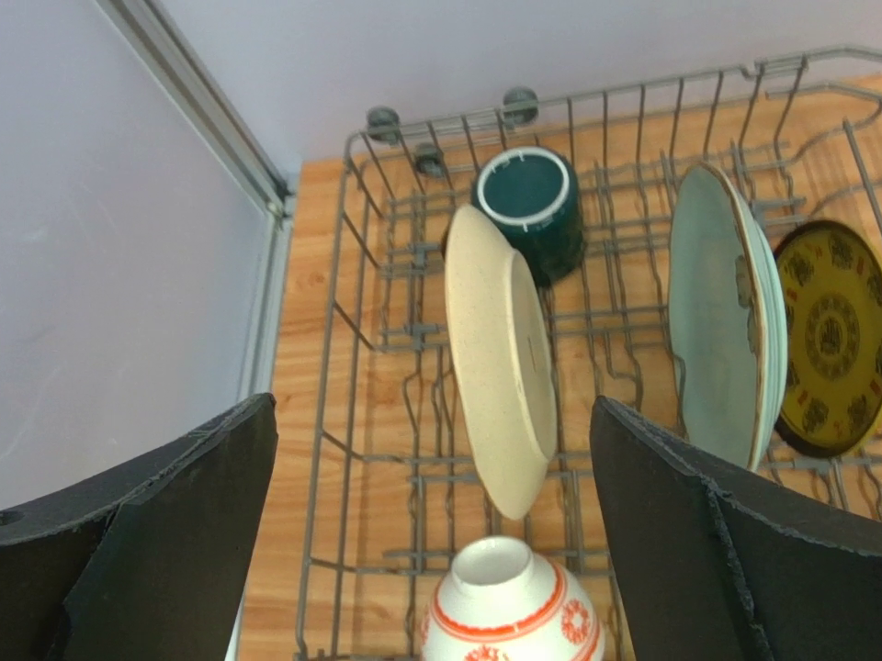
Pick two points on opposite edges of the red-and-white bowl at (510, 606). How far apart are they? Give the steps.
True span ≈ 9.2 cm
Opposite edges: (433, 598), (589, 598)
Span in the image = 589 - 433 = 156 px
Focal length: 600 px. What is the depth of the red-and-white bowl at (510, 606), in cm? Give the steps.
Depth = focal length × true span / span in the image = 600 × 9.2 / 156 = 35.4 cm
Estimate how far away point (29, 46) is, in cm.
38.9
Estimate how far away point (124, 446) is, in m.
0.443
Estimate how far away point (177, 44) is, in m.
0.505
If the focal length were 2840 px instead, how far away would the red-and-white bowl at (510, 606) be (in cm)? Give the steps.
Depth = focal length × true span / span in the image = 2840 × 9.2 / 156 = 167.5 cm
